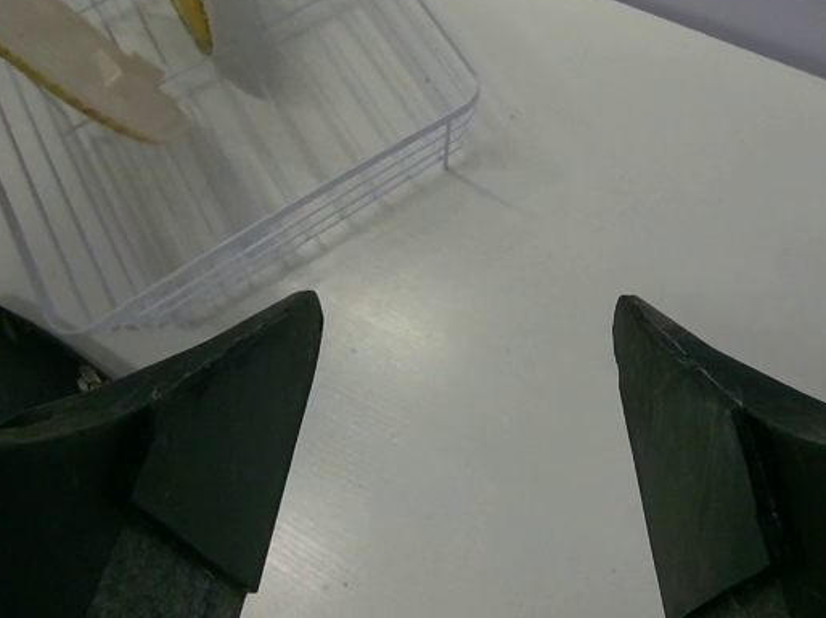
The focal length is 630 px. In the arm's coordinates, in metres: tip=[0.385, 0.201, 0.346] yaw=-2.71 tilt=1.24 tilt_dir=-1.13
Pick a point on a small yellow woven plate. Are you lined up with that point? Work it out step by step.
Small yellow woven plate: pixel (12, 15)
Where the gripper would land, going straight down: (500, 417)
Gap right in the picture ≈ -0.255 m
Gap up in the picture ≈ 0.188 m
Picture right, in the arm's axes = (cos(yaw), sin(yaw)) = (cos(-2.71), sin(-2.71)) = (-0.908, -0.418)
Picture up, in the arm's axes = (-sin(yaw), cos(yaw)) = (0.418, -0.908)
Move = gap right × picture right + gap up × picture up = -0.255 × (-0.908, -0.418) + 0.188 × (0.418, -0.908) = (0.310, -0.064) m
New position = tip + move = (0.385, 0.201) + (0.310, -0.064) = (0.695, 0.137) m
Distance to move = √(0.310² + (-0.064)²) = 0.317 m
Lined up (within 0.02 m)? 0.317 ≥ 0.02, so no
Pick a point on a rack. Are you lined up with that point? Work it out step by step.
Rack: pixel (336, 92)
Where the gripper would land, going straight down: (500, 417)
Gap right in the picture ≈ -0.142 m
Gap up in the picture ≈ 0.271 m
Picture right, in the arm's axes = (cos(yaw), sin(yaw)) = (cos(-2.71), sin(-2.71)) = (-0.908, -0.418)
Picture up, in the arm's axes = (-sin(yaw), cos(yaw)) = (0.418, -0.908)
Move = gap right × picture right + gap up × picture up = -0.142 × (-0.908, -0.418) + 0.271 × (0.418, -0.908) = (0.242, -0.187) m
New position = tip + move = (0.385, 0.201) + (0.242, -0.187) = (0.627, 0.014) m
Distance to move = √(0.242² + (-0.187)²) = 0.306 m
Lined up (within 0.02 m)? 0.306 ≥ 0.02, so no
